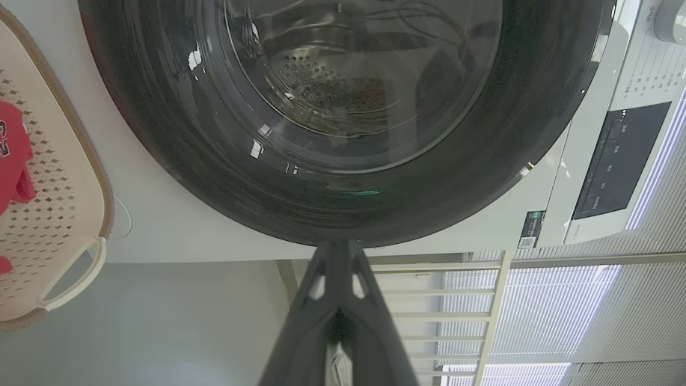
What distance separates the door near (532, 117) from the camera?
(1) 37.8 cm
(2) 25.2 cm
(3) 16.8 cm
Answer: (1) 37.8 cm
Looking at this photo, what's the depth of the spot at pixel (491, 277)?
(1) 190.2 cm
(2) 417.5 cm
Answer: (1) 190.2 cm
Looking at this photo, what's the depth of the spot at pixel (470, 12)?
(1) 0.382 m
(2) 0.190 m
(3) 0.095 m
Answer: (1) 0.382 m
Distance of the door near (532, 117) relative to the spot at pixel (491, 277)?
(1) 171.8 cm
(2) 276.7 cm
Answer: (1) 171.8 cm
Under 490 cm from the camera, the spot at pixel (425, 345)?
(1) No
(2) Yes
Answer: (2) Yes
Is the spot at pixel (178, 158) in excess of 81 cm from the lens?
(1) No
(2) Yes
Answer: (1) No
